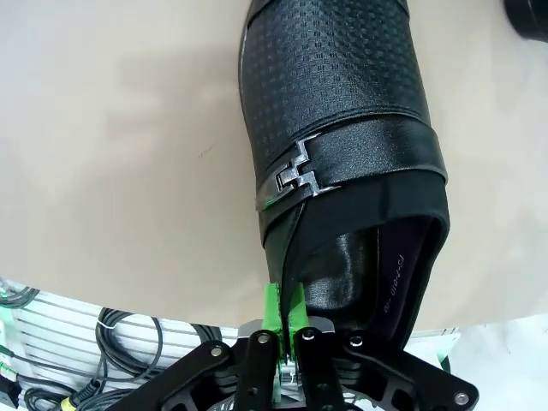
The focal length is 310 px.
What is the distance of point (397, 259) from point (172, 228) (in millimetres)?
136

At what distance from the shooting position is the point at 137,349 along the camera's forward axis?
16.24 inches

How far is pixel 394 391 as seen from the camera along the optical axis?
8.1 centimetres

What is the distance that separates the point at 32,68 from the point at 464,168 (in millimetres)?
313

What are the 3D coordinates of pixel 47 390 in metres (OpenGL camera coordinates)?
(-0.438, -0.353, -0.404)

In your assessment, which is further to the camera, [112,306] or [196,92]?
[112,306]

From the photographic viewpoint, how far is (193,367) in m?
0.089

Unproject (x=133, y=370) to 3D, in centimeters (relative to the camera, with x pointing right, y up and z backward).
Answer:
(-22.2, -25.7, -40.7)

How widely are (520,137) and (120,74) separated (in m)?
0.314

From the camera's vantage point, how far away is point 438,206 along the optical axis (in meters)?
0.102

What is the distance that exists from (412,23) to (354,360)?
0.635 ft

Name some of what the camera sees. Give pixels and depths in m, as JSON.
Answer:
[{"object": "shoe", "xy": [342, 128], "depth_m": 0.105}]

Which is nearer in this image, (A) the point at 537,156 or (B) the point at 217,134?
(B) the point at 217,134

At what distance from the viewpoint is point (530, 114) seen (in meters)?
0.201

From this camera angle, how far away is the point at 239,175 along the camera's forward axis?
0.609 feet

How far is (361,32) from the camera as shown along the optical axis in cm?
10.9

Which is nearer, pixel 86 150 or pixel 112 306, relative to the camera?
pixel 86 150

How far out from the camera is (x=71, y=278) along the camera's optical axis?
196 mm
